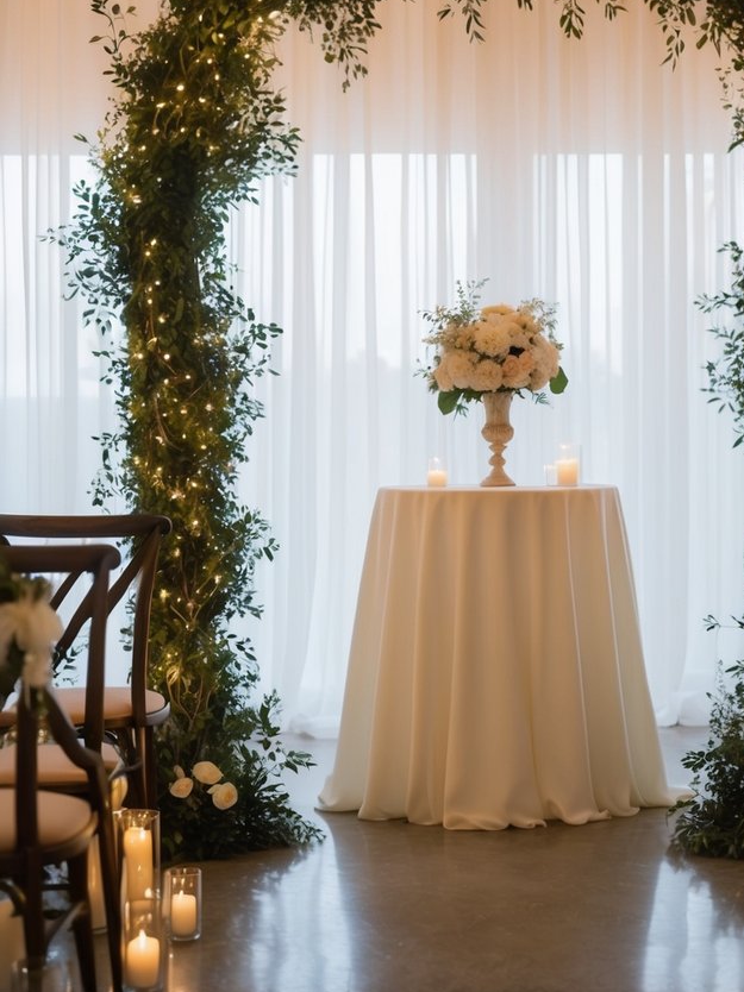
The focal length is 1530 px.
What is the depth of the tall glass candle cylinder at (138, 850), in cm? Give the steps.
Opposite edges: (137, 809), (141, 900)
Physical size ≈ 22.7 cm
Apparent size = √((141 − 137)² + (900 − 809)²) = 91 px
Distance = focal length × physical size ÷ apparent size = 1530 × 22.7 ÷ 91 = 381.7 cm
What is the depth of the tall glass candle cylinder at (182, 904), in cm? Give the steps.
Opposite edges: (182, 866), (182, 943)
Physical size ≈ 19.5 cm
Apparent size = 943 − 866 = 77 px
Distance = focal length × physical size ÷ apparent size = 1530 × 19.5 ÷ 77 = 387.5 cm
